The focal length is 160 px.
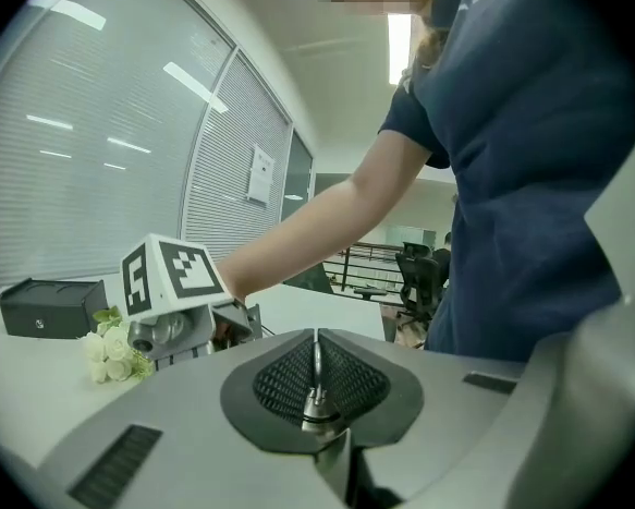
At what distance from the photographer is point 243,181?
1196mm

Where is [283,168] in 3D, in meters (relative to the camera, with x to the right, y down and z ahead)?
(-0.389, -0.996, 1.746)

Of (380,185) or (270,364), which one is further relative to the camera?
(380,185)

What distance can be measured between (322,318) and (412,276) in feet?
4.929

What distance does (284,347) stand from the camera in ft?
0.263

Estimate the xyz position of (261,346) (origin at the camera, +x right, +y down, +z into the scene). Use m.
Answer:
(-0.029, 0.049, 0.079)

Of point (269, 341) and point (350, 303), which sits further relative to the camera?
point (350, 303)

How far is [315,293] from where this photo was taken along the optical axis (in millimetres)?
669

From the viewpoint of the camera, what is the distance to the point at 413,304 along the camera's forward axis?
167.8 centimetres

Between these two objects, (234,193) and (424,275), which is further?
(424,275)

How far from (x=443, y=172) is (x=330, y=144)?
2.091 meters

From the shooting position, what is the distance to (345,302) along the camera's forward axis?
0.613 m

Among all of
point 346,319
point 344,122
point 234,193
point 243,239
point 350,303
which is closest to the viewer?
point 346,319

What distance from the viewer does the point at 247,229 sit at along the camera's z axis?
52.76 inches

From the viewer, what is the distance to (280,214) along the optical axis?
183.0 cm

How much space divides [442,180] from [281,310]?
3207 millimetres

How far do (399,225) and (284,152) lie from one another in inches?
104.78

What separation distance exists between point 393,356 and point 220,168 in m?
1.298

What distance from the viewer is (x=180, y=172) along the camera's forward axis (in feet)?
2.257

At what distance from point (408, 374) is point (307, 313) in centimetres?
45.0

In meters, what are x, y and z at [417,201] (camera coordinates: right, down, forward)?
(2.006, -1.060, 2.913)

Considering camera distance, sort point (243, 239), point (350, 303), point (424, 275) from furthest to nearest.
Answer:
point (424, 275)
point (243, 239)
point (350, 303)

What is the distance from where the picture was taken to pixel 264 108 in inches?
47.75
